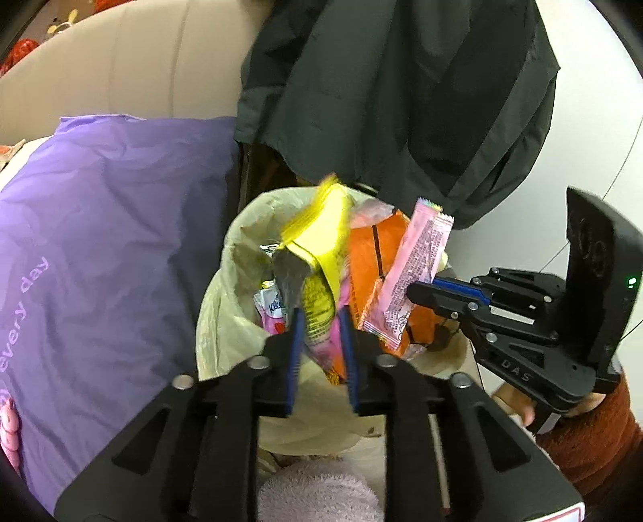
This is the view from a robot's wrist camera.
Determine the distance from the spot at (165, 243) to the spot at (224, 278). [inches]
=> 4.8 inches
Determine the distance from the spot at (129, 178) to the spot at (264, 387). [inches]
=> 13.6 inches
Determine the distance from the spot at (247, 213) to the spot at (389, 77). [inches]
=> 13.3 inches
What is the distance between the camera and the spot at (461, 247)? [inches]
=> 38.8 inches
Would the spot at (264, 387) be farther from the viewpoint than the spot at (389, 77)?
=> no
